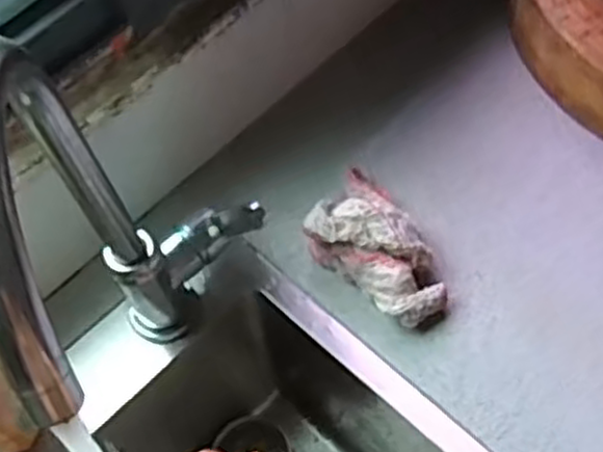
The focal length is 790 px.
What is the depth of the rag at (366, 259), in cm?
60.9
